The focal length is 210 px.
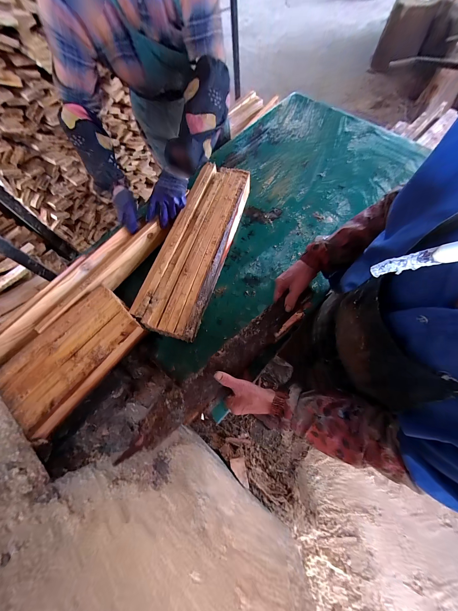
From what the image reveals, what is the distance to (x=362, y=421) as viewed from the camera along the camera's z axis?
1.115 feet

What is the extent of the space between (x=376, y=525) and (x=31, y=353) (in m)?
1.642

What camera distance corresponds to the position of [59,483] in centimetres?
37.3

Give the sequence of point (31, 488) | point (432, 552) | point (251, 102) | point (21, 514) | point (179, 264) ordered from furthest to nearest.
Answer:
point (251, 102) > point (432, 552) > point (179, 264) > point (31, 488) > point (21, 514)

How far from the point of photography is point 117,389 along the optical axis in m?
0.518

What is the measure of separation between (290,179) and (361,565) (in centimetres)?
175.0

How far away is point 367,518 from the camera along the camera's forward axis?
1071 mm

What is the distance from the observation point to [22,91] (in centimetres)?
87.8

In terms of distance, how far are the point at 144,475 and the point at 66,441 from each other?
21.5cm

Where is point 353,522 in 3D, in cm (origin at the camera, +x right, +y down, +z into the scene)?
(62.5, 108.7, 106.6)

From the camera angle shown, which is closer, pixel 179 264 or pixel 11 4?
pixel 179 264

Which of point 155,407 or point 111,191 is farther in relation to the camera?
point 111,191

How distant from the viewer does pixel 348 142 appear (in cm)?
82.4

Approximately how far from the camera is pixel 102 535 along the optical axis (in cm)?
35.3

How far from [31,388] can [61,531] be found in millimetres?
263

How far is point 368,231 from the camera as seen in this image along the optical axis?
1.347 ft

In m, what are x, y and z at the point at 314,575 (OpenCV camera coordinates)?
(0.399, 1.265, 0.999)

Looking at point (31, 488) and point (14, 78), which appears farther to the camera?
point (14, 78)

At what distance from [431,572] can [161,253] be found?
1.839m

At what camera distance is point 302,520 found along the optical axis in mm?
1039

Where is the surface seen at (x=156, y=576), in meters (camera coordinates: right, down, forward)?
(-0.123, 0.462, 0.363)

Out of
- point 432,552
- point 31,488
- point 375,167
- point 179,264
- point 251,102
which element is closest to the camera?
point 31,488

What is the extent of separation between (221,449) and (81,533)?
3.109ft
